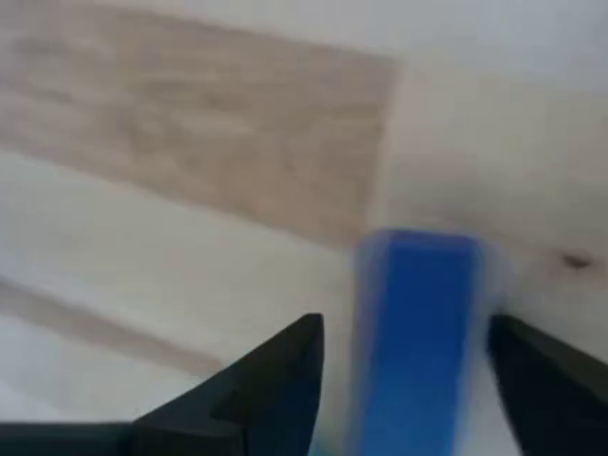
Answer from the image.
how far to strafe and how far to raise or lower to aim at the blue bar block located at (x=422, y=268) 0 mm to the right; 19 mm up
